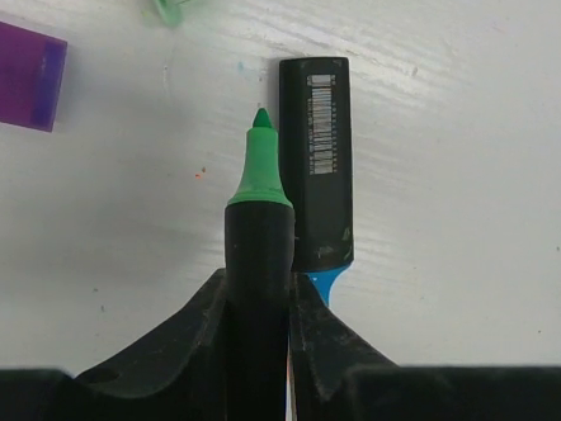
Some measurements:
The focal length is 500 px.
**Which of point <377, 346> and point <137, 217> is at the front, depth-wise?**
point <137, 217>

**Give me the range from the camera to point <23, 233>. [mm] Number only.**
154

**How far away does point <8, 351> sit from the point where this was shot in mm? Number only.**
163

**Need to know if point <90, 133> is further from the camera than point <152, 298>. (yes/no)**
no

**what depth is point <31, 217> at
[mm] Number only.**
153

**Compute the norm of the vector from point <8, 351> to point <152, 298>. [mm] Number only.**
50

